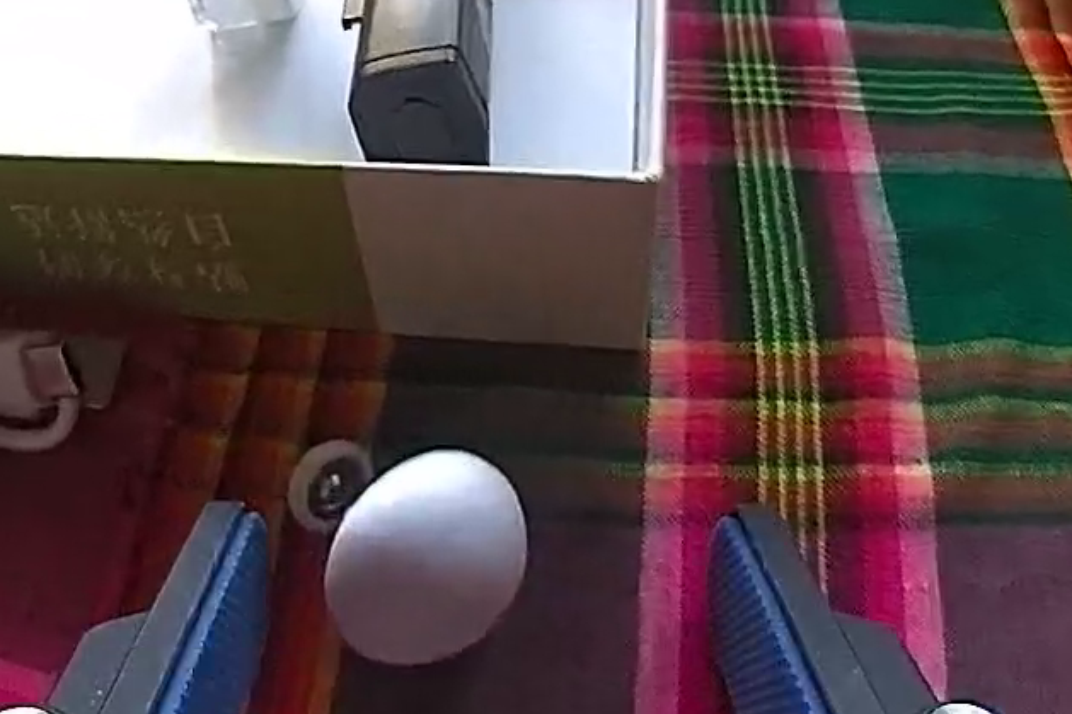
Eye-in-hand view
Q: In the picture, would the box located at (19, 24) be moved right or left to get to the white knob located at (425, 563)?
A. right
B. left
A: A
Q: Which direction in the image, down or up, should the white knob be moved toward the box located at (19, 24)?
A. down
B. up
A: B
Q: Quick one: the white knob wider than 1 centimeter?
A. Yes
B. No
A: A
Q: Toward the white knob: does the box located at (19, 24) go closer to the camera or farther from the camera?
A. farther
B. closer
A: B
